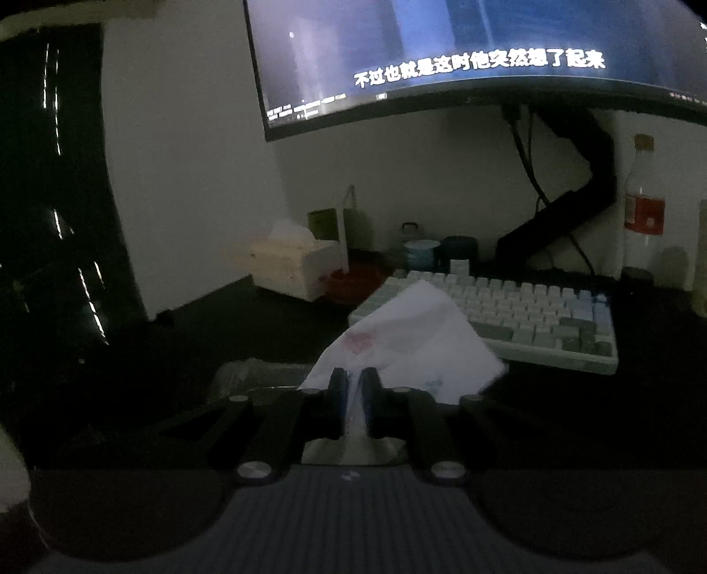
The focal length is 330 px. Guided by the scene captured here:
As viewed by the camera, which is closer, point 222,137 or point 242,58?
point 242,58

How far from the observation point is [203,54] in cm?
68.0

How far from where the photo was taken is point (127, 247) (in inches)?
40.55

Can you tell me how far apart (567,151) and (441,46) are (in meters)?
0.30

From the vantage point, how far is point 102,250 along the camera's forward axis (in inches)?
37.77

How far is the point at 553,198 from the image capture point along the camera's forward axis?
0.46 metres

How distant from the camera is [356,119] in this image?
0.35 m

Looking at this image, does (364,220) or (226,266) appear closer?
(364,220)

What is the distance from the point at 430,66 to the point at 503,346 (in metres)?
0.29

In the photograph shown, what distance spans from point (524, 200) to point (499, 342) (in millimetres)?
318

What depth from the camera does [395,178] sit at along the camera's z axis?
2.029ft

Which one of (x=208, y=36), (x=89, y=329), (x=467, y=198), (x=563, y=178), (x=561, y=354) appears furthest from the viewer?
(x=89, y=329)

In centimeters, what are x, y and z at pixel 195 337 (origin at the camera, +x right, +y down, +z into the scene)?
(-21.3, 6.4, 42.5)

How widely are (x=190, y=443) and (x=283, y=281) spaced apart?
461 mm

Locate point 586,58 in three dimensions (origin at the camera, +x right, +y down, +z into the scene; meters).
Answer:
(0.218, -0.214, 0.183)

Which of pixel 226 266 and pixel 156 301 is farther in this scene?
pixel 156 301

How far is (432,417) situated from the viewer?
7.5 centimetres

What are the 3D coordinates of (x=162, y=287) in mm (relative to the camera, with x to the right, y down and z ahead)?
(-663, -17, 1056)

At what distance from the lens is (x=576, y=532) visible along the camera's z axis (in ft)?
0.10

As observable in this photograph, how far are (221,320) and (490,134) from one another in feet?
1.74

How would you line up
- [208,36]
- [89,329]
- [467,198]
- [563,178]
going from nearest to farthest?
[563,178] < [467,198] < [208,36] < [89,329]

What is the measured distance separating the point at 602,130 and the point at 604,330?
308 millimetres

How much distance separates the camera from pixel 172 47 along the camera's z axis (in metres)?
0.69
